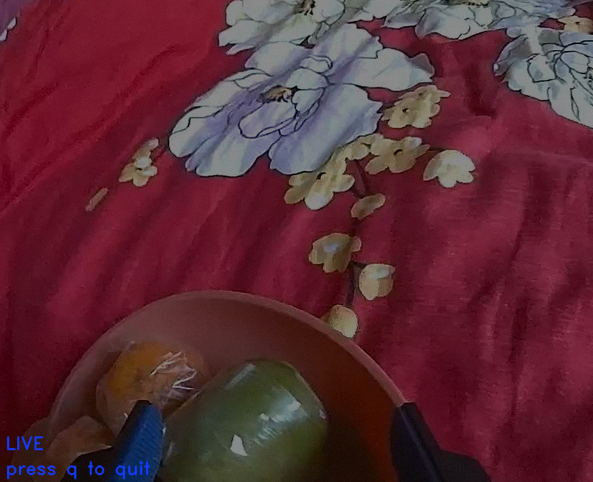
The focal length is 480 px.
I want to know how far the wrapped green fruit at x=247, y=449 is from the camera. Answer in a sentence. Relative to the camera, the wrapped green fruit at x=247, y=449 sits at a depth of 11.8 centimeters.
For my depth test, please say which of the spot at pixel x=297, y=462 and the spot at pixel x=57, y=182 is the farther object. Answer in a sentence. From the camera's viewpoint, the farther of the spot at pixel x=297, y=462 and the spot at pixel x=57, y=182 is the spot at pixel x=57, y=182.
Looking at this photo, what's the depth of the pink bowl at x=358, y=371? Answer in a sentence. The pink bowl at x=358, y=371 is at a depth of 13.4 centimeters.
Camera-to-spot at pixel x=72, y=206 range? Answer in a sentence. The distance from the camera to the spot at pixel x=72, y=206 is 27.3 centimeters.
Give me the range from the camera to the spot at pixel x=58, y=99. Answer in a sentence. By my estimate, the spot at pixel x=58, y=99 is 33.1 centimeters from the camera.
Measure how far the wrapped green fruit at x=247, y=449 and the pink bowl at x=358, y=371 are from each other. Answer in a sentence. The direct distance between the wrapped green fruit at x=247, y=449 and the pink bowl at x=358, y=371 works out to 3.9 centimeters.
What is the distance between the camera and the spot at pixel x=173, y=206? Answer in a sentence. The range from the camera to the spot at pixel x=173, y=206 is 23.3 centimeters.
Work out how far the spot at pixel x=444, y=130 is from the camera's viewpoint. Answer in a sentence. Seen from the camera, the spot at pixel x=444, y=130 lies at a depth of 20.9 centimeters.
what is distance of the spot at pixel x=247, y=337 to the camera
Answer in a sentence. The distance between the lens and the spot at pixel x=247, y=337 is 16.2 centimeters.
